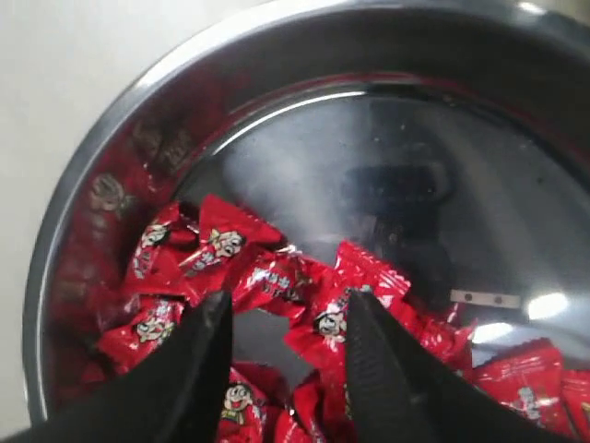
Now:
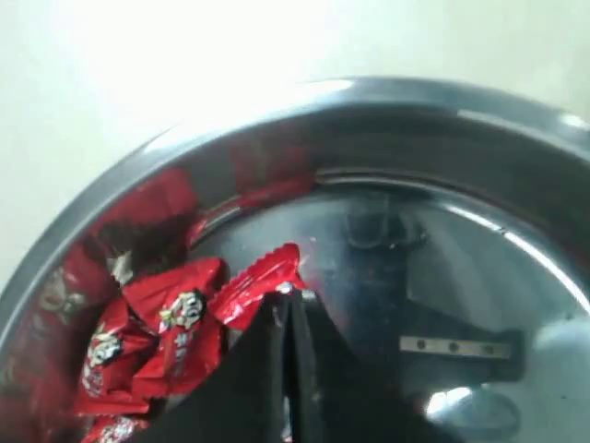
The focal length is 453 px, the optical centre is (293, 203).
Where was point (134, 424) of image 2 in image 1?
[171, 304]
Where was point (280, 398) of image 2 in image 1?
on the gripper
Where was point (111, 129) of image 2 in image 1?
[122, 64]
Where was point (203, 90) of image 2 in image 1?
[198, 16]
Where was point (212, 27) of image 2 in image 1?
out of view
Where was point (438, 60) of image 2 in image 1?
out of view
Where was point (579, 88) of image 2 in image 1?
out of view
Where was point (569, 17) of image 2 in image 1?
out of view
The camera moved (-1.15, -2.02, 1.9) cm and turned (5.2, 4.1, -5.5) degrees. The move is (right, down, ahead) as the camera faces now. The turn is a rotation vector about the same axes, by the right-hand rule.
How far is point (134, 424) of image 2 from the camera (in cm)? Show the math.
In image 1: (171, 304)
Lens distortion: small
With the camera's turn undone = (171, 304) rotated by (-5.2, -4.1, 5.5) degrees = (120, 337)
Parallax in y = 337 − 424 = -87 px
Pixels from centre = 337 − 203 = 134 px
Depth = (focal length × move down − pixels from centre × move ahead) / parallax = (453 × (-2.02) − 134 × 1.9) / (-87) = (-915.06 − 254.6) / (-87) = -1169.66 / (-87) = 13.4 cm
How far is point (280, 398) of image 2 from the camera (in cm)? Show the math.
In image 1: it moves with the camera, so can't triangulate
Depth ≈ 7.0 cm
